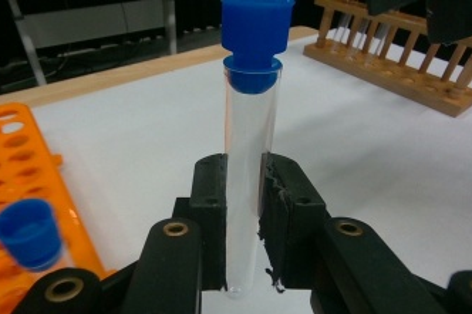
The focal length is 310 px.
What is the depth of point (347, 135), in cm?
33.6
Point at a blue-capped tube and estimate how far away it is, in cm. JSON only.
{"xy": [255, 24], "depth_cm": 5.9}
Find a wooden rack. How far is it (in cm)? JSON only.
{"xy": [351, 56], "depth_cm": 47.1}
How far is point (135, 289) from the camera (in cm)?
5.5
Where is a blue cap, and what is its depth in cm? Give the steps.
Pixel: (24, 226)
Edges: (10, 205), (56, 260)
Size in pixels = √((56 - 10)² + (260 - 205)²) = 72 px
Actual size ≈ 2.1 cm
Depth = focal length · actual size / size in pixels = 310 · 2.1 / 72 = 9.0 cm
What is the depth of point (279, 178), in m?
0.085
